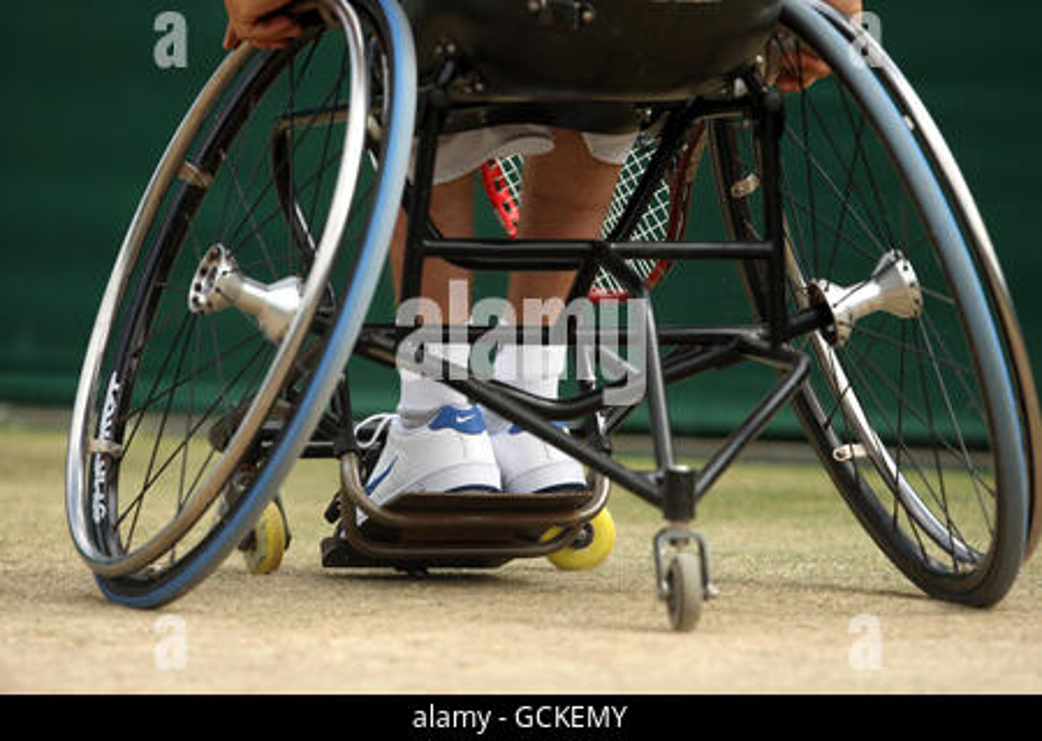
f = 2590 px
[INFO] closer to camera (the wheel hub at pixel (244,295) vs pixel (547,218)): wheel hub at pixel (244,295)
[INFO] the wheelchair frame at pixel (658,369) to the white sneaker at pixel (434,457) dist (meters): 0.42
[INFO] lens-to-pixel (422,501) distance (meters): 2.84
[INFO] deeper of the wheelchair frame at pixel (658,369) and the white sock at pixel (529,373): white sock
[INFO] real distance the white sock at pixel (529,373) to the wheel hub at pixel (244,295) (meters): 0.50
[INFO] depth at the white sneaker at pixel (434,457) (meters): 2.90
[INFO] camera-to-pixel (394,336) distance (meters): 2.65
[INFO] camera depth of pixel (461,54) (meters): 2.64
